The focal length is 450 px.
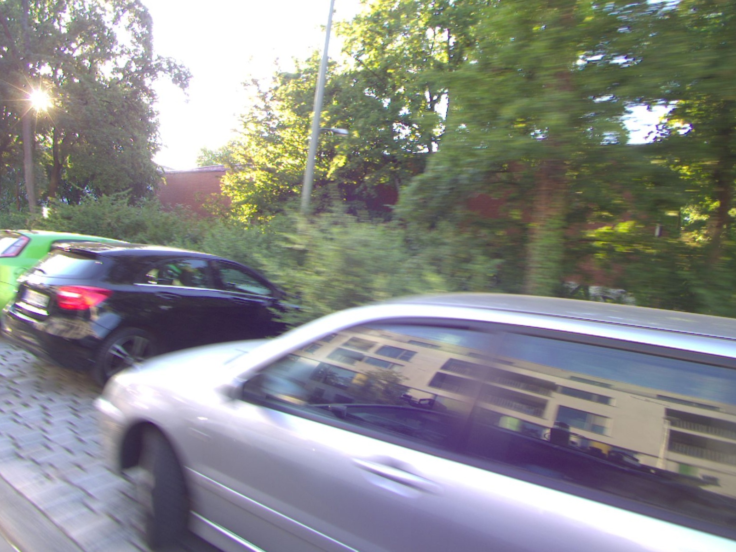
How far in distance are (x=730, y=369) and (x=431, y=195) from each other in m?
5.49

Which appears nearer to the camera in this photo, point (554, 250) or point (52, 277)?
point (52, 277)

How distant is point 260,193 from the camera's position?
22.3 meters

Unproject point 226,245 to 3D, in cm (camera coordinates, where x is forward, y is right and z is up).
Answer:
(978, -307, 63)

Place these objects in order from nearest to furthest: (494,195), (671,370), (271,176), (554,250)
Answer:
(671,370), (554,250), (494,195), (271,176)

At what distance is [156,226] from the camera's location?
1202 centimetres

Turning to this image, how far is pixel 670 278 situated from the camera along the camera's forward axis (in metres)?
5.67

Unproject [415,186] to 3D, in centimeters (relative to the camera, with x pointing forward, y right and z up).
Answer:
(674, 69, 127)

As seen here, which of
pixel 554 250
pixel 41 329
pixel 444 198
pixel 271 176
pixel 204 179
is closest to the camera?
pixel 41 329

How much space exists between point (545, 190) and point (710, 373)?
422cm

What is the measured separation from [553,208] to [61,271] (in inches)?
205

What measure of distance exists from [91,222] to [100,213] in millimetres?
1102

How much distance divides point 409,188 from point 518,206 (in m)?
2.24

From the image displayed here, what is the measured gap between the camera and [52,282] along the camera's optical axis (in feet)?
14.3

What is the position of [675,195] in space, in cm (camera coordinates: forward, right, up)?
(461, 304, 76)

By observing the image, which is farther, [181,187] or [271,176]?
[181,187]

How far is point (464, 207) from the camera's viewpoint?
6.13 metres

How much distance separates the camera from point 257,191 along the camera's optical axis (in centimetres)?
2516

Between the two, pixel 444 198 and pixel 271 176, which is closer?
pixel 444 198

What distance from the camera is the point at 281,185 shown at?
2123cm

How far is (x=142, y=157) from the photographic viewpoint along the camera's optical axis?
20.0m

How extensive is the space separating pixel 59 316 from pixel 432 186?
4728 mm

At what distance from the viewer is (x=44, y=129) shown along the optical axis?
17187 millimetres
